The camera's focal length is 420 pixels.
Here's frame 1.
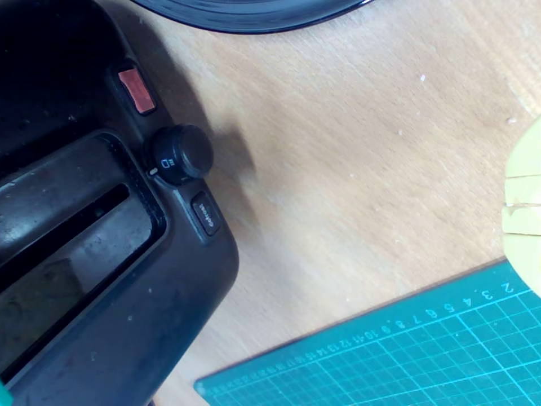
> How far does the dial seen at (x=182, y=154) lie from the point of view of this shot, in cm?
24.9 centimetres.
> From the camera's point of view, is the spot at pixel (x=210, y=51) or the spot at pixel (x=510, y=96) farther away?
The spot at pixel (x=210, y=51).
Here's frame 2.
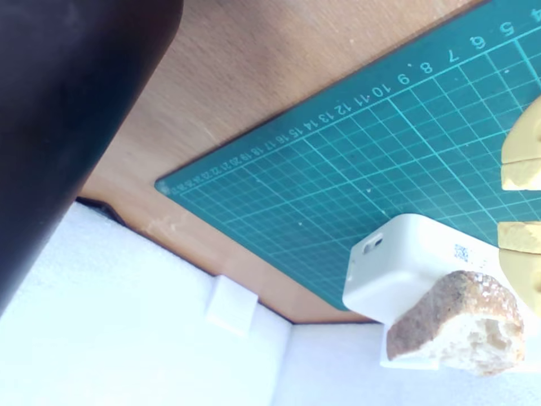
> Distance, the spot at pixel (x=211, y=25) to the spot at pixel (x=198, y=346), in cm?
44.5 centimetres.
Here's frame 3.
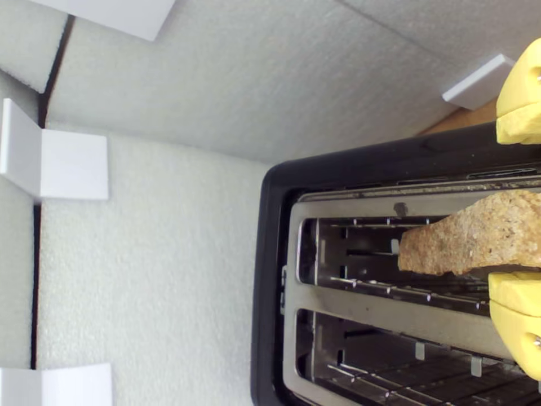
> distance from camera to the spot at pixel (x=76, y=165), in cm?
40.1 centimetres.
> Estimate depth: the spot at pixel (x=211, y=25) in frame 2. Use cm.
26.1 centimetres.
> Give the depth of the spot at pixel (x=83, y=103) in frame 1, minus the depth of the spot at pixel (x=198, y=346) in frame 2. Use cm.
-35.5 centimetres.
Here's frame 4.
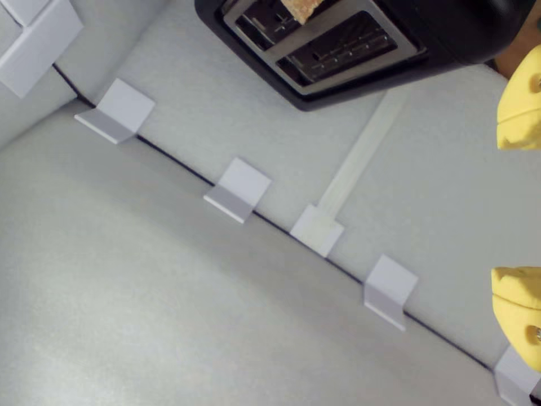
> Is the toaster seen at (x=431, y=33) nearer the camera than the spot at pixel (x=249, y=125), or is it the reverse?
The toaster seen at (x=431, y=33).
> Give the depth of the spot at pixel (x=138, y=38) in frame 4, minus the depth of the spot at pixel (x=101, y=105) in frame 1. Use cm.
45.0 centimetres.
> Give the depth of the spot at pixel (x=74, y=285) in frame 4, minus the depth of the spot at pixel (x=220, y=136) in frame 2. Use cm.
12.5 centimetres.
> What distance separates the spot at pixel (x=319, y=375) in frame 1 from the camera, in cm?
40.7 centimetres.
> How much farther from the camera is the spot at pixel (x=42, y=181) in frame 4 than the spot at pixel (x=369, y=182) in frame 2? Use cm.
21.2 centimetres.
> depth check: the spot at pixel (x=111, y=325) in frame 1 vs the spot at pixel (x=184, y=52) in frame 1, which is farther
The spot at pixel (x=184, y=52) in frame 1.
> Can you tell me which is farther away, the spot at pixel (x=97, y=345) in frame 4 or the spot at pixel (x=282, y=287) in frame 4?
The spot at pixel (x=282, y=287) in frame 4.
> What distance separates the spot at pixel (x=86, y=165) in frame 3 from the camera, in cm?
40.7 centimetres.
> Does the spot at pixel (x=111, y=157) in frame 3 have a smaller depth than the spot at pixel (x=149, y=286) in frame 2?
Yes.
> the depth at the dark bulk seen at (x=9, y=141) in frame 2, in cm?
12.5 centimetres.
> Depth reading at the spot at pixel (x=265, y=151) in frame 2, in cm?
34.3 centimetres.
